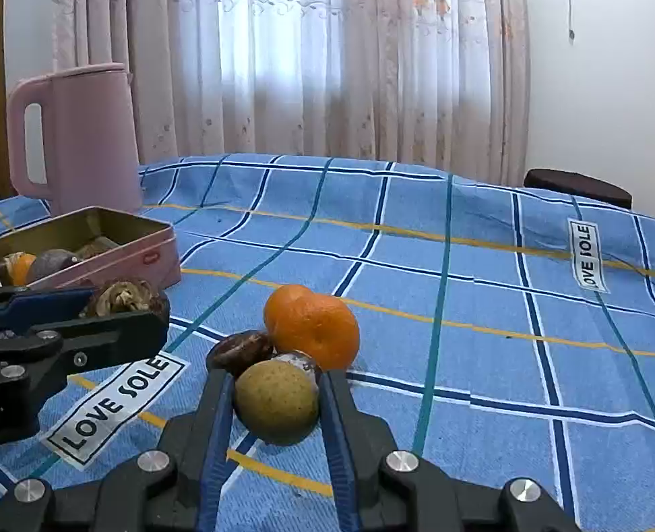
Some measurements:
### Can you tell how far the pink jug located at x=79, y=135 is from the camera in cm? Just the number.
44.4

### Can you tell how far the dark brown fruit located at x=239, y=350 is from the camera in cm? Just the number.
20.3

### Can you tell how far the small tan fruit located at x=276, y=402 is from the camera in cm? Just the number.
11.0

### Can you tell how far the table located at x=538, y=350 is from the camera in cm? Just the number.
24.9

### Can you tell how far the spot at x=607, y=243 is from the camera in cm? Just the number.
36.8

### Can you tell how far the spot at x=310, y=27 is from the camera in cm? Just the number.
127.3

### Which is nearer in depth, the spot at x=38, y=81 or the spot at x=353, y=484?
spot at x=353, y=484

### From the camera's viewpoint, is the spot at x=523, y=361 closer in than the spot at x=151, y=501? (Y/N)
N

